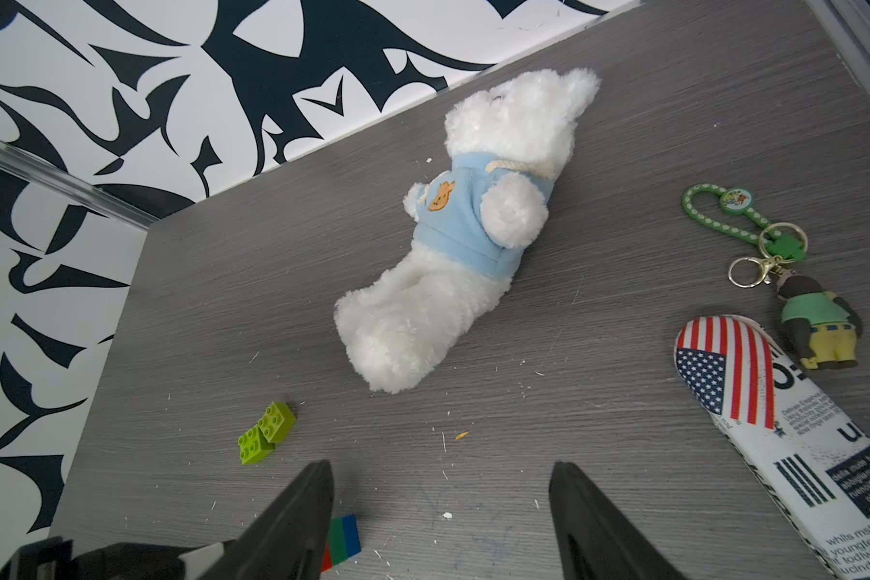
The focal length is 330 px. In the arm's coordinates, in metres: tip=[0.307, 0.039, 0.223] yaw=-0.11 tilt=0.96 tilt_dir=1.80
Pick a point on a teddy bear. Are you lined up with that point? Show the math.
Teddy bear: at (453, 261)
Going straight down, the gripper lands at: (560, 458)
Error right in the picture ≈ -0.056 m
Error up in the picture ≈ 0.143 m
Picture right, in the arm's axes = (cos(yaw), sin(yaw)) = (cos(-0.11), sin(-0.11)) = (0.994, -0.110)
Picture up, in the arm's axes = (-sin(yaw), cos(yaw)) = (0.110, 0.994)
Move = error right * picture right + error up * picture up = -0.056 * (0.994, -0.110) + 0.143 * (0.110, 0.994) = (-0.040, 0.148) m
Target = tip + move = (0.307, 0.039) + (-0.040, 0.148) = (0.267, 0.187) m
Distance to move = sqrt((-0.040)^2 + 0.148^2) = 0.153 m
Lined up (within 0.02 m)? 0.153 >= 0.02, so no
